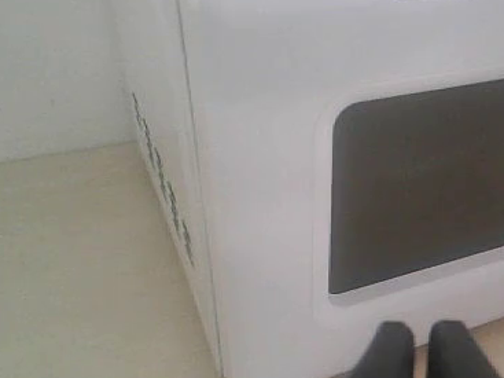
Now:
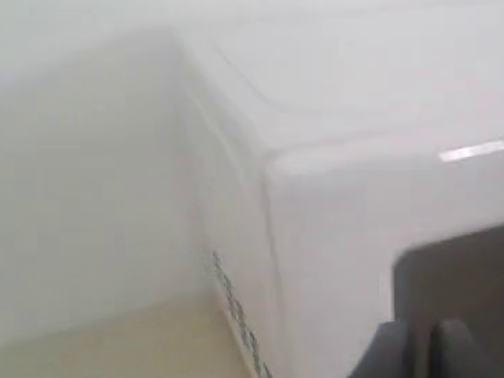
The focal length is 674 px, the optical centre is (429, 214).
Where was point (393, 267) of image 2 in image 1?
[333, 125]
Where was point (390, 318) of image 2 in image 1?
[326, 182]
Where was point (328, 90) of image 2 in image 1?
out of view
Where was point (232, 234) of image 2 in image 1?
[149, 67]
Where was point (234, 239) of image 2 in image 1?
[150, 74]
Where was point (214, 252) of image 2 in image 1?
[135, 87]
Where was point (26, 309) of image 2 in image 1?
out of view
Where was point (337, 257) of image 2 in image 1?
[263, 107]
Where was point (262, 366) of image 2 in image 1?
[183, 220]
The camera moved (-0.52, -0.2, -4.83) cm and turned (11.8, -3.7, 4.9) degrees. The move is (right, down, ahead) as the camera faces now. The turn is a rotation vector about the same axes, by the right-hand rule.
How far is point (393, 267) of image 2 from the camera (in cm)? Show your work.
Same point in image 1: (333, 125)
Lens distortion: small
Without the rotation = (333, 125) rotated by (-11.8, 3.7, -4.9) degrees = (376, 271)
Disparity in x = 376 - 393 = -17 px
Pixels from centre = 376 - 429 = -53 px
Depth = (focal length · move right - pixels from centre · move ahead) / disparity = (674 · (-0.52) - (-53) · (-4.83)) / (-17) = (-350.48 - 255.99) / (-17) = -606.47 / (-17) = 35.7 cm
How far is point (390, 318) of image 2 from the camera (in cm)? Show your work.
Same point in image 1: (326, 182)
Lens distortion: small
Without the rotation = (326, 182) rotated by (-11.8, 3.7, -4.9) degrees = (373, 328)
Disparity in x = 373 - 390 = -17 px
Pixels from centre = 373 - 429 = -56 px
Depth = (focal length · move right - pixels from centre · move ahead) / disparity = (674 · (-0.52) - (-56) · (-4.83)) / (-17) = (-350.48 - 270.48) / (-17) = -620.96 / (-17) = 36.5 cm
